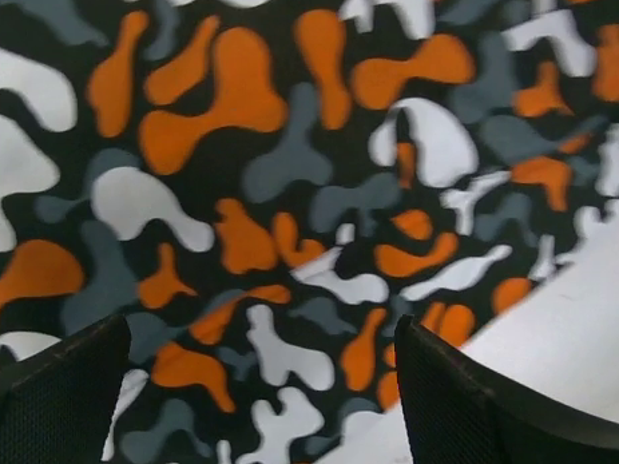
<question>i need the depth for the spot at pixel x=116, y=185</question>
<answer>Its depth is about 209 mm.</answer>
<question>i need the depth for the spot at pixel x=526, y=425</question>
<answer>Its depth is about 75 mm.</answer>
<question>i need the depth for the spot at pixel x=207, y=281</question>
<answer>Its depth is about 237 mm.</answer>
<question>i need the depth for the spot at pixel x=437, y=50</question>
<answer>Its depth is about 255 mm.</answer>
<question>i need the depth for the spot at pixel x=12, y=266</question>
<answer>Its depth is about 190 mm.</answer>
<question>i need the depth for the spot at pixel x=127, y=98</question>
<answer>Its depth is about 205 mm.</answer>
